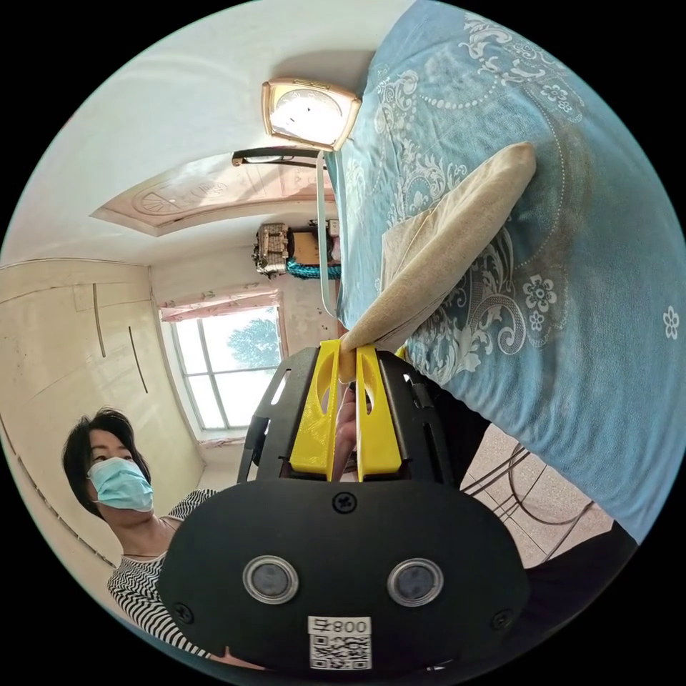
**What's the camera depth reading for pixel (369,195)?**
0.48 m

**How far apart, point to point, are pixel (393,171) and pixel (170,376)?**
3.93 m

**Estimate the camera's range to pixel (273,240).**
1.86 m

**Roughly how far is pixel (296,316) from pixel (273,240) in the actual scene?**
1.22 m

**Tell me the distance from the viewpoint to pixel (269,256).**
1.89 m

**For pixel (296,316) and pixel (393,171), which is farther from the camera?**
pixel (296,316)

